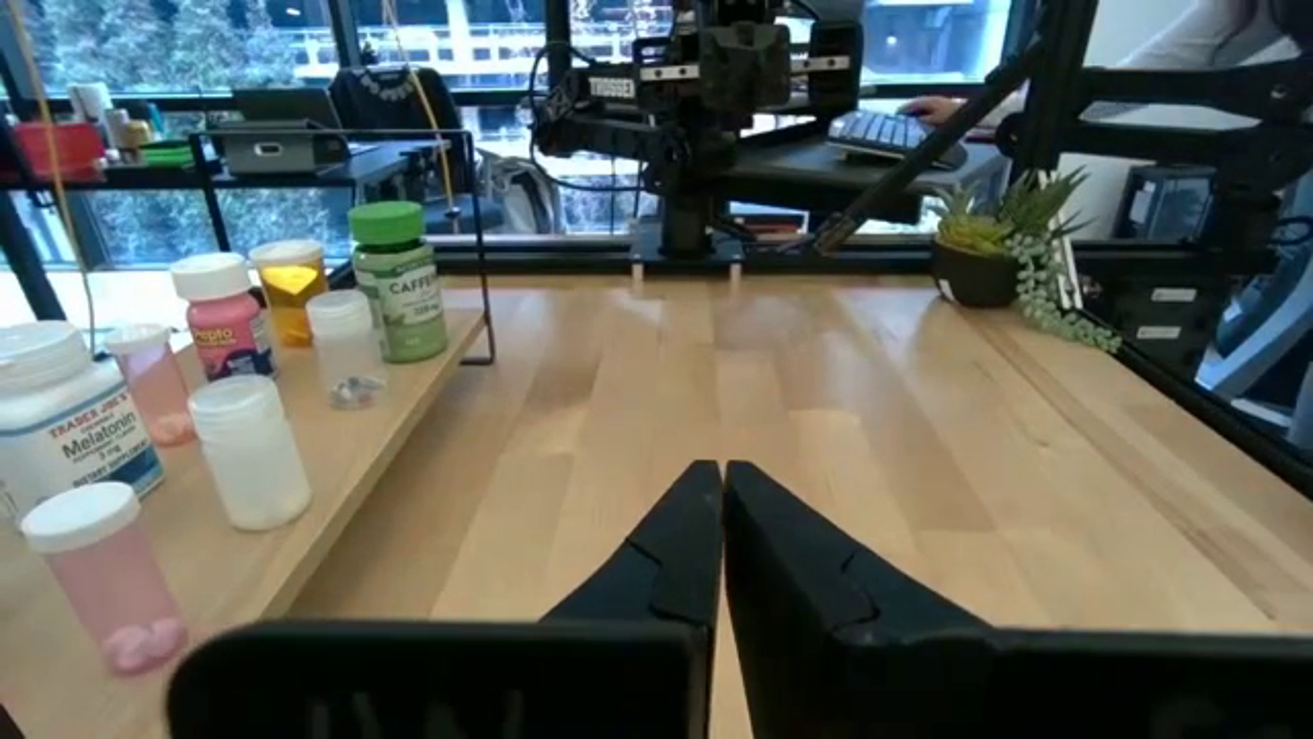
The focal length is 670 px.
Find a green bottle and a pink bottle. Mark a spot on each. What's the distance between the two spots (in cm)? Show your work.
Green bottle: at (390, 257), depth ~ 42.4 cm
Pink bottle: at (78, 530), depth ~ 20.4 cm
Offset across the image ~ 12.4 cm
Depth offset = 42.4 - 20.4 = 22.0 cm
Total distance = sqrt(offset across the image**2 + depth offset**2) = sqrt(12.4**2 + 22.0**2) = 25.3 cm
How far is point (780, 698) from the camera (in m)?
0.073
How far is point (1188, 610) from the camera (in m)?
0.296
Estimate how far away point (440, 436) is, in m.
0.434
